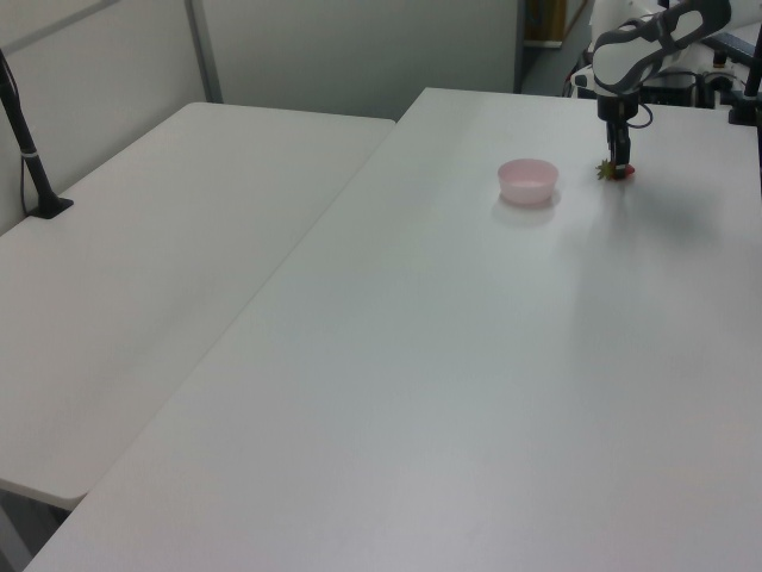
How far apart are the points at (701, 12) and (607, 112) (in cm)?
32.8
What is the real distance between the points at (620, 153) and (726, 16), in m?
0.372
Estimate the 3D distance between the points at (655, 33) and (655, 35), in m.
0.002
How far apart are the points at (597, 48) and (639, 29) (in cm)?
8.6
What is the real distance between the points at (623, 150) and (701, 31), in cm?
33.6
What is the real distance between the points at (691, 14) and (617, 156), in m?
0.358
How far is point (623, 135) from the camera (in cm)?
137.3
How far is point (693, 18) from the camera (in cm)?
106.0
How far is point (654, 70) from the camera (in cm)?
120.7
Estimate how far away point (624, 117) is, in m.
1.364
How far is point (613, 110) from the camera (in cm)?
135.9
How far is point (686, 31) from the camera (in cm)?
107.7
